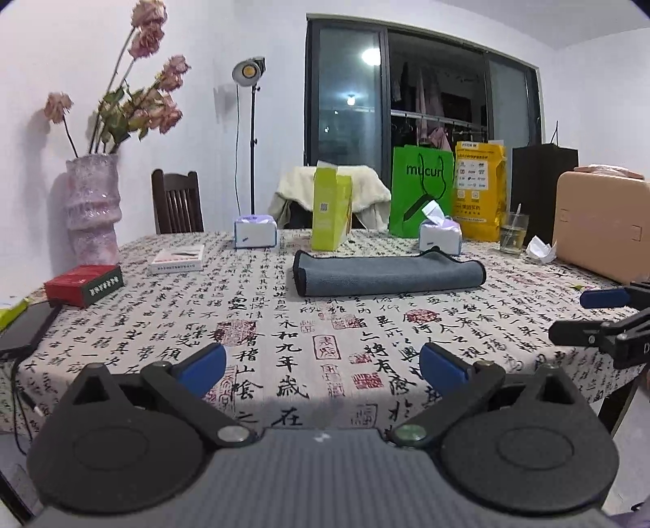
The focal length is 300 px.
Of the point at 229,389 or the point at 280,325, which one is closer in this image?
the point at 229,389

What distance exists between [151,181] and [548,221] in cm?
127.9

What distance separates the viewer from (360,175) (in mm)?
1618

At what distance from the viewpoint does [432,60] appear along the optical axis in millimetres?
2726

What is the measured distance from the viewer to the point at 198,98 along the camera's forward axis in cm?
132.6

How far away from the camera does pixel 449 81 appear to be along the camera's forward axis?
119.79 inches

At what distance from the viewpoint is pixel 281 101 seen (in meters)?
1.940

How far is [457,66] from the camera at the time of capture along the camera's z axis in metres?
2.651

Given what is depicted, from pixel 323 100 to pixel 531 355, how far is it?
234.0cm

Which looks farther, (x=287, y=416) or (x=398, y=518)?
(x=287, y=416)

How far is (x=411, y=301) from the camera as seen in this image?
0.385 metres

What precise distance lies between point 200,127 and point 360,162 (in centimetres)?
130.2

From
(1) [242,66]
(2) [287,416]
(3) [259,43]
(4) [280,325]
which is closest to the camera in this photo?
(2) [287,416]

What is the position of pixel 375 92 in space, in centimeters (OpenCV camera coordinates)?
(41.8, -142.2, 210.3)

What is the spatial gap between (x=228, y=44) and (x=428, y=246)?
6.953 ft

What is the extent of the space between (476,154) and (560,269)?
431 mm

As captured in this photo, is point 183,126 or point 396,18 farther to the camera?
point 396,18

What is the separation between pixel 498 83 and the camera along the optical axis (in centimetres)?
211.8

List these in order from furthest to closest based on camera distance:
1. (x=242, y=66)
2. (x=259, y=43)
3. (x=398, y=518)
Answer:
1. (x=259, y=43)
2. (x=242, y=66)
3. (x=398, y=518)

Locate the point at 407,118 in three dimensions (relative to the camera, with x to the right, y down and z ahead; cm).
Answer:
(92.3, -166.7, 293.4)

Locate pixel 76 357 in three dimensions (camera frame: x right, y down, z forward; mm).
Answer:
(-247, 86, 220)

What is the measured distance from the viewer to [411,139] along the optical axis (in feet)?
10.237

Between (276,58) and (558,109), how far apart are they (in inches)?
109.43
